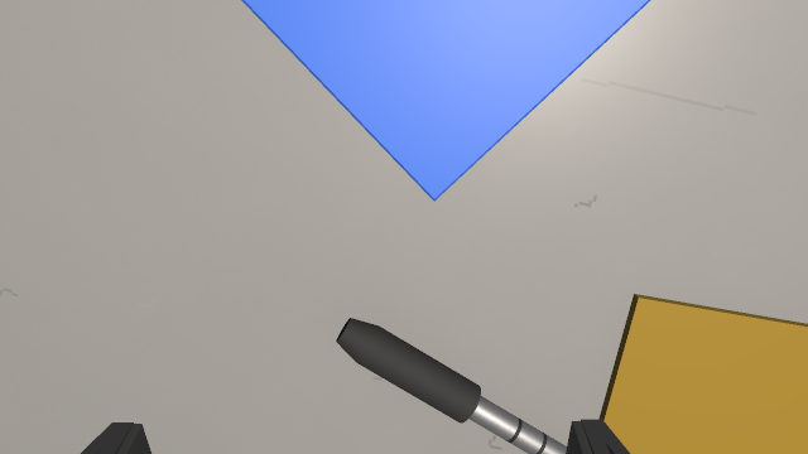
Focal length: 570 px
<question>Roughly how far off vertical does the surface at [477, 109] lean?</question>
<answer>90 degrees</answer>
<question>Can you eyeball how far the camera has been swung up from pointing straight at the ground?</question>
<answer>13 degrees</answer>
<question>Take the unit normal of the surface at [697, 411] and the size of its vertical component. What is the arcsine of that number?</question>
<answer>90 degrees</answer>
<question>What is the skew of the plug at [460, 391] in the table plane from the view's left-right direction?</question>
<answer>32 degrees</answer>
